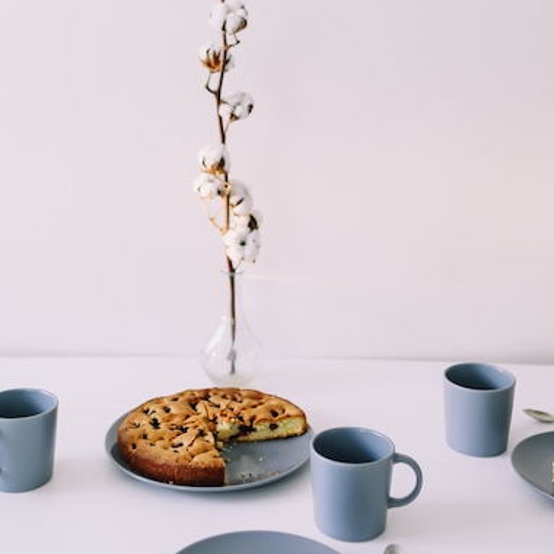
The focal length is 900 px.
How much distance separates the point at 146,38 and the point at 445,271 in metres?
0.64

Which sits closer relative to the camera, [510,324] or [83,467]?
[83,467]

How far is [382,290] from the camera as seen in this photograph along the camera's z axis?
1576 millimetres

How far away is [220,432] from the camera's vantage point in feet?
3.92

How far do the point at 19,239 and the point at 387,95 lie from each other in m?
0.68

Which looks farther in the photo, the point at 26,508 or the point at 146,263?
the point at 146,263

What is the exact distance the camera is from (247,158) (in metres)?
1.52

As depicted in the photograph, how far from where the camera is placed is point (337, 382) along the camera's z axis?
4.77 feet

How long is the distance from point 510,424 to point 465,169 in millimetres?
454

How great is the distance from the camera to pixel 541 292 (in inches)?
61.8

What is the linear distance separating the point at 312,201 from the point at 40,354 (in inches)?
22.3

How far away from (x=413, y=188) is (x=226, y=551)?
0.78 metres

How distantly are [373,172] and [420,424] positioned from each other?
0.45 metres

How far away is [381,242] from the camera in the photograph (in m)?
1.55

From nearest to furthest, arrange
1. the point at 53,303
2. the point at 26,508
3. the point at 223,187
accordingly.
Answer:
the point at 26,508 < the point at 223,187 < the point at 53,303

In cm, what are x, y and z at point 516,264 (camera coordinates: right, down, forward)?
(41, -2, 156)

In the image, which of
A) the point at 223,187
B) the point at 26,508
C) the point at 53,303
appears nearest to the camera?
the point at 26,508

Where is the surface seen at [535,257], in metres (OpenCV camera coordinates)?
(0.44, -0.03, 1.55)

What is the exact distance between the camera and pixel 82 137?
1.52 metres

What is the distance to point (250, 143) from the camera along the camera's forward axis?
151 cm

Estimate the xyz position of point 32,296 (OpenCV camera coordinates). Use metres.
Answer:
(-0.44, 0.03, 1.60)

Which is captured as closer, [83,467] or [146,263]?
[83,467]

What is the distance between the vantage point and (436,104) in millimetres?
1494
